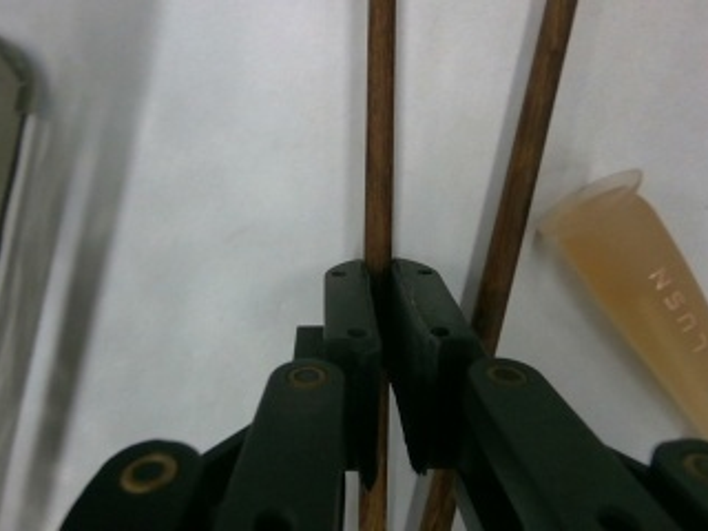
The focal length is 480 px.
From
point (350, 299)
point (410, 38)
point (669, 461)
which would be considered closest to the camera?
point (669, 461)

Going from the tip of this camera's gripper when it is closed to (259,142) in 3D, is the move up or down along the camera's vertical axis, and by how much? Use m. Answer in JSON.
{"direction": "up", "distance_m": 0.035}

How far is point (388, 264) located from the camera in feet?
0.344

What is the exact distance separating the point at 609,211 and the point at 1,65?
127 mm

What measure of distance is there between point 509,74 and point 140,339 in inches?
4.12

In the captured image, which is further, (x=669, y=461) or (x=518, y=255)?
(x=518, y=255)

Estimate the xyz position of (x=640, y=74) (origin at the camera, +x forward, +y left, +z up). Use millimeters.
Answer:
(103, -61, 41)

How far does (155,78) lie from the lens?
0.106m

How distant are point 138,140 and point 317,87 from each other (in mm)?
43

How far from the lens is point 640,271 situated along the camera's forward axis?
95 millimetres

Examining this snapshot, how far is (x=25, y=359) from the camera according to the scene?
11.6cm

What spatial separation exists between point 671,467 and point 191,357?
97 mm

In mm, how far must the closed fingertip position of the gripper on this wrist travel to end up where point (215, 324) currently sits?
40

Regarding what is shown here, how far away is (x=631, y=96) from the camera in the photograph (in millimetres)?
104

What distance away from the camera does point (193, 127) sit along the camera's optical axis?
10.8 cm

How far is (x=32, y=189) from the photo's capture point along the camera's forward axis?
11.0 cm

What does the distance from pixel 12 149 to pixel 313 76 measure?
0.226 feet

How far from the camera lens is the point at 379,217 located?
0.107 meters

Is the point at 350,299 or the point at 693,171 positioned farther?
the point at 693,171

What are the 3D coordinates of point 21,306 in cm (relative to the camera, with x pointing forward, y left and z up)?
(11.4, 8.2, -1.0)

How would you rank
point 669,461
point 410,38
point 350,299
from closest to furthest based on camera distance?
point 669,461, point 350,299, point 410,38

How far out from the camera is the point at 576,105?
0.105m

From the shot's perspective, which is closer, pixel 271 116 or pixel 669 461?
pixel 669 461

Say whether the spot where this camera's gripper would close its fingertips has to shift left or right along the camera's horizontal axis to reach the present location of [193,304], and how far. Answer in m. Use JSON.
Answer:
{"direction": "left", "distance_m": 0.044}

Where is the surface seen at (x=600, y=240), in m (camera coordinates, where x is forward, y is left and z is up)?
(0.096, -0.048, 0.005)

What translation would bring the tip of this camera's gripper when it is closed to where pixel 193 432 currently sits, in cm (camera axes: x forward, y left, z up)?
(0.4, 4.6, -3.4)
